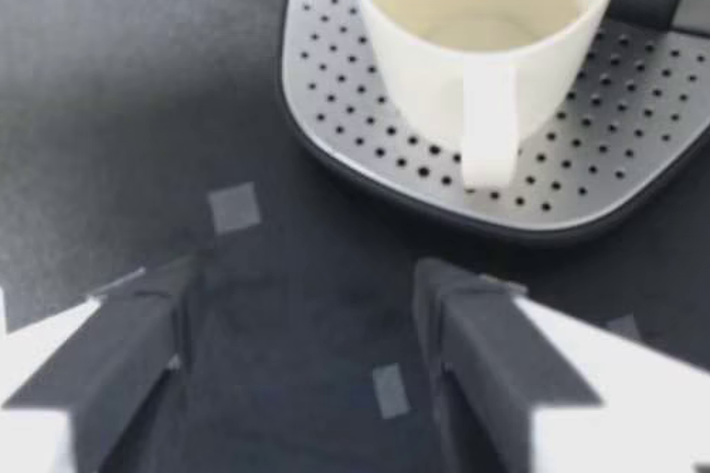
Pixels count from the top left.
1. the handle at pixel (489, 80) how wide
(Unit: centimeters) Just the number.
1.5
